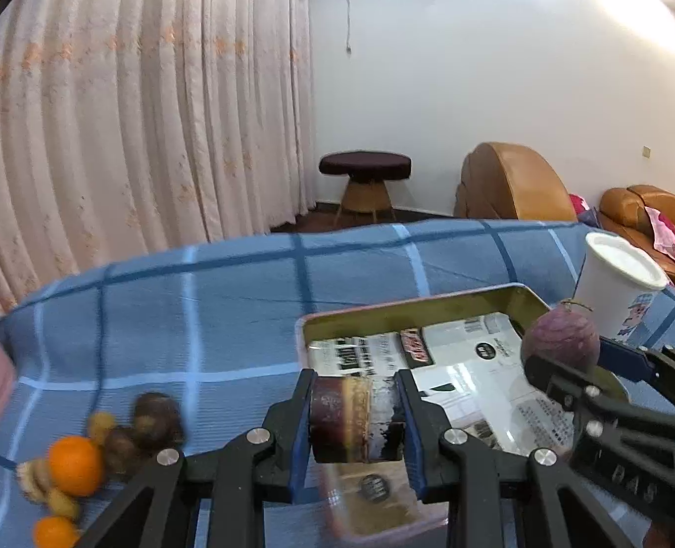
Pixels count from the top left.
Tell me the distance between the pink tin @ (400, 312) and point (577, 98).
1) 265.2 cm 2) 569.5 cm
1
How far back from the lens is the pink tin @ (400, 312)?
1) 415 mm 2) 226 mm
2
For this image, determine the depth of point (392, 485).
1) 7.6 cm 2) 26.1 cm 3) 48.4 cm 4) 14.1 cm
4
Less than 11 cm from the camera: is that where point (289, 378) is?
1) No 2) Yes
1
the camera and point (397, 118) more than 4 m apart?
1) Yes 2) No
2
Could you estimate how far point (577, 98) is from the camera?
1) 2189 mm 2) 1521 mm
2
